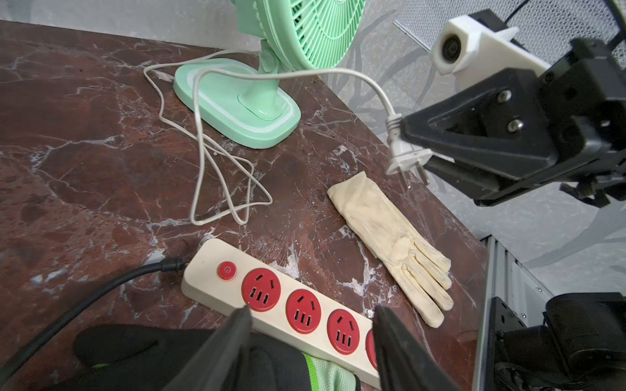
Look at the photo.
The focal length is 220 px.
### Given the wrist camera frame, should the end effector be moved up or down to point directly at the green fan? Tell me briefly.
Up, as the camera sees it.

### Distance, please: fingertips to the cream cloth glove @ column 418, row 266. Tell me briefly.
Around 0.320 meters, I'd say.

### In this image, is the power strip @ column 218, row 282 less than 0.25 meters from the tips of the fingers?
yes

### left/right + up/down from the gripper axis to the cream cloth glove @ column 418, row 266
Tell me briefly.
Move the gripper 0.174 meters right and 0.172 meters down.

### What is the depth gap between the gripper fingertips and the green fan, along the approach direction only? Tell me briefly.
About 0.226 meters, forward only.

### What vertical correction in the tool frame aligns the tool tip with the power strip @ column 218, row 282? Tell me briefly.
Go 0.063 meters down.

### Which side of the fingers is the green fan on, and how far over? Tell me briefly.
Approximately 0.007 meters left.

